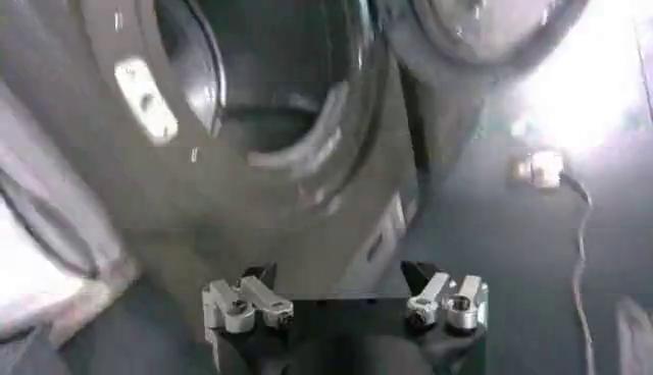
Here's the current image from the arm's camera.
How far does the point at (x=106, y=311) lie from the point of view of this shot in centimetres?
Around 89.6 cm
